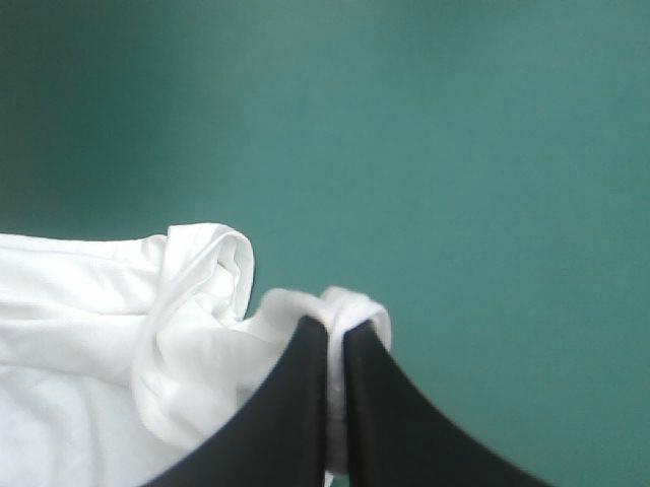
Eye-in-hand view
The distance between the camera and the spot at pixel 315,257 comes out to 357 millimetres.
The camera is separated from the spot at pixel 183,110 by 388 millimetres.
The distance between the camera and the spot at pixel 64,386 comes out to 311 millimetres.
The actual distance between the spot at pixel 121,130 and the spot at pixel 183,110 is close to 48 millimetres.
